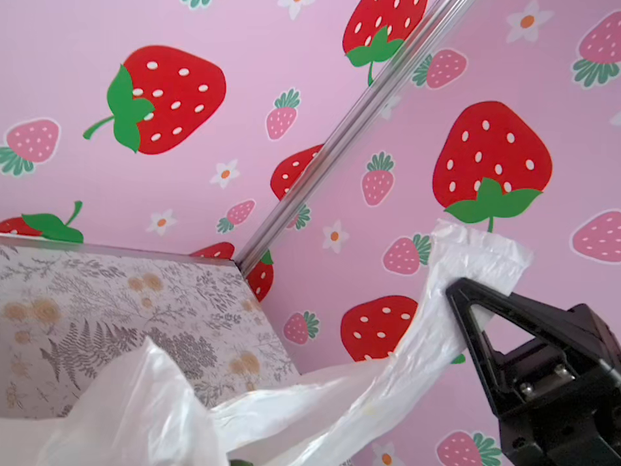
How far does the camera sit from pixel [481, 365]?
289 mm or so.
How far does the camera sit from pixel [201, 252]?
925 mm or so.
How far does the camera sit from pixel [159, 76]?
600 mm or so.
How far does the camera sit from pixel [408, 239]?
835 mm or so.
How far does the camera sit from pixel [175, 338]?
682 mm or so.
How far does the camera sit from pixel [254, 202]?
923 mm or so.
